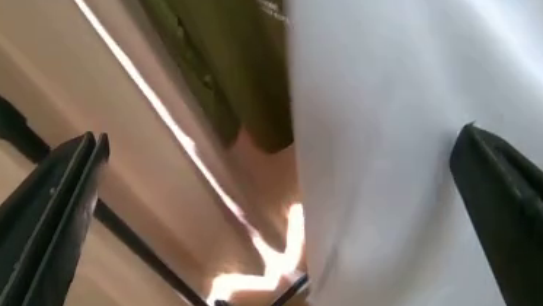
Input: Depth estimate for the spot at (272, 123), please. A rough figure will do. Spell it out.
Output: eighty-four centimetres
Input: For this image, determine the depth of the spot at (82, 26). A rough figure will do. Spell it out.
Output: sixty-three centimetres
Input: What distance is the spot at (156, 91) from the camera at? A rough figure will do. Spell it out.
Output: seventy-six centimetres
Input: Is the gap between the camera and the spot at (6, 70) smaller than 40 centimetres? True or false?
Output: false
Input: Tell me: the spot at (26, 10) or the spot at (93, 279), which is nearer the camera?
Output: the spot at (26, 10)
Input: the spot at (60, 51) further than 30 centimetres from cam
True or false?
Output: true
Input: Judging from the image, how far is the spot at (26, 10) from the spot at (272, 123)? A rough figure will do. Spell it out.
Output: forty-two centimetres
